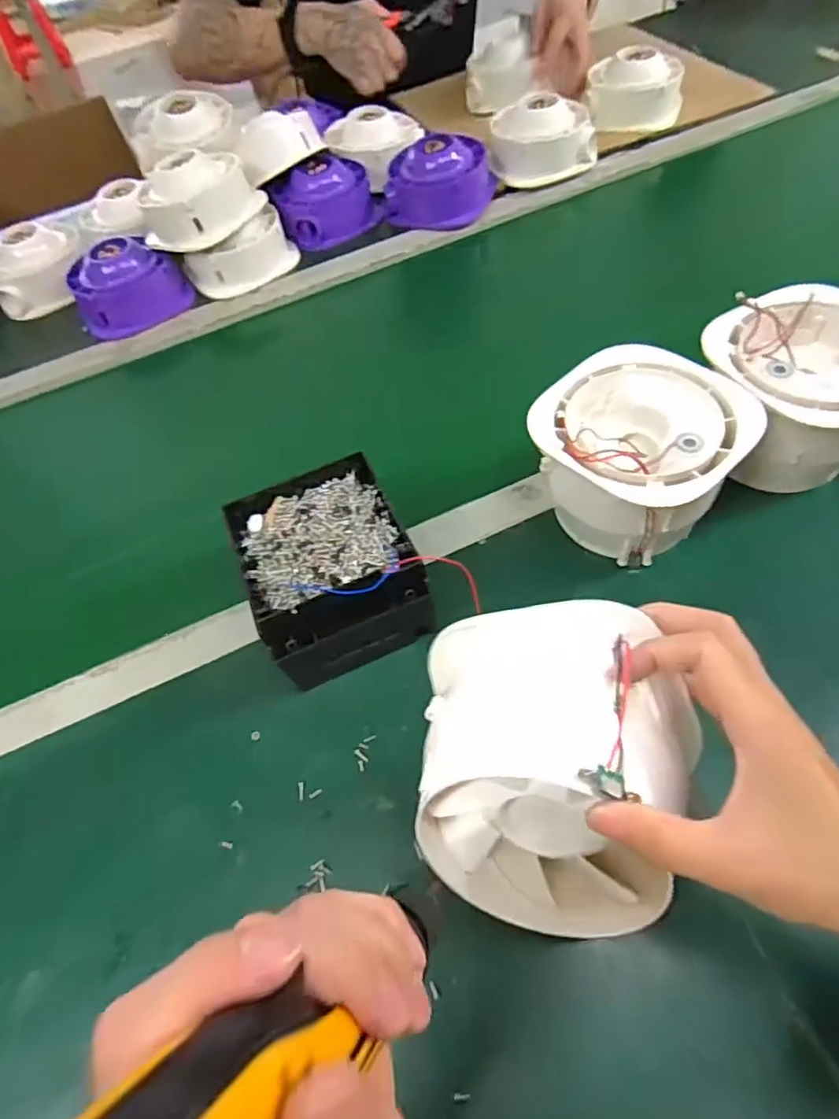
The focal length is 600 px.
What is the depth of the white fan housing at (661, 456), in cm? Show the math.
Edges: (704, 365), (573, 541)
Real size ~ 17.0 cm
Size in pixels = sqrt((704 - 573)**2 + (541 - 365)**2) = 219 px
Distance from the camera = focal length * real size / size in pixels = 600 * 17.0 / 219 = 46.6 cm
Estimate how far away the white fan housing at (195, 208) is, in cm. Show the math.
Edges: (139, 201), (265, 201)
Real size ~ 15.2 cm
Size in pixels = 265 - 139 = 126 px
Distance from the camera = focal length * real size / size in pixels = 600 * 15.2 / 126 = 72.4 cm
